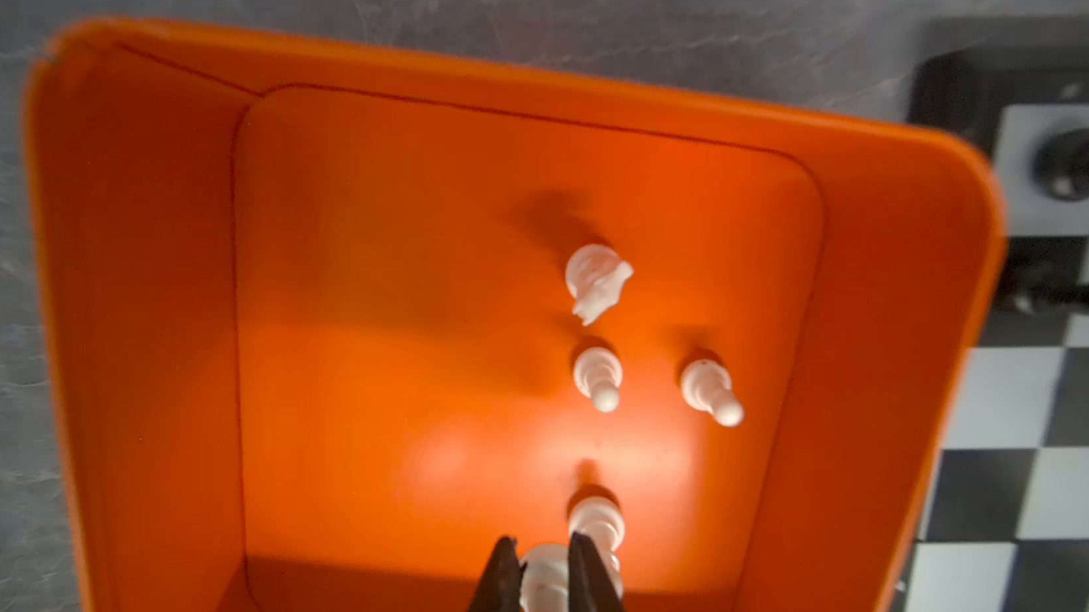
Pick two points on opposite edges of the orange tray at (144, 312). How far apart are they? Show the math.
Real size ≈ 18.2 cm
Edge pixels: (49, 355), (966, 355)
Apparent size = 966 - 49 = 917 px
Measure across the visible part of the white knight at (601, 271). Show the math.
Real size ≈ 1.9 cm
Edge pixels: (575, 300), (618, 254)
Apparent size = √((618 - 575)² + (300 - 254)²) = 63 px
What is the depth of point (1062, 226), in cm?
12.6
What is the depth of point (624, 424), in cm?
15.1
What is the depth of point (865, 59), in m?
0.13
